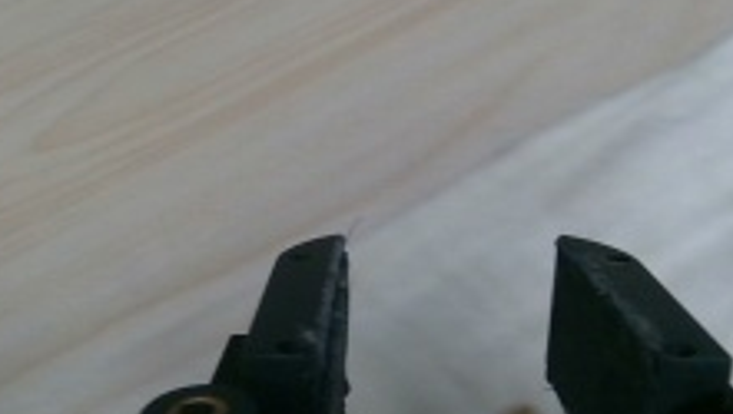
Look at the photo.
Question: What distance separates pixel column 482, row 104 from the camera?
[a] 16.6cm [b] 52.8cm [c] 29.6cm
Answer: a

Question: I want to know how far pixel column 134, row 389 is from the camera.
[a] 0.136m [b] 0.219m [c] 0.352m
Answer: a

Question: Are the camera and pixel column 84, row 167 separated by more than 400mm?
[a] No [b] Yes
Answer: a

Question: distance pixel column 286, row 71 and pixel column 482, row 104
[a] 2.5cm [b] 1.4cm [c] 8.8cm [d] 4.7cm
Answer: d

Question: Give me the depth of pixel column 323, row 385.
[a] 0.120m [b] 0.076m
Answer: b

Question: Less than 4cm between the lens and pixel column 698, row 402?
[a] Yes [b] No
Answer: b

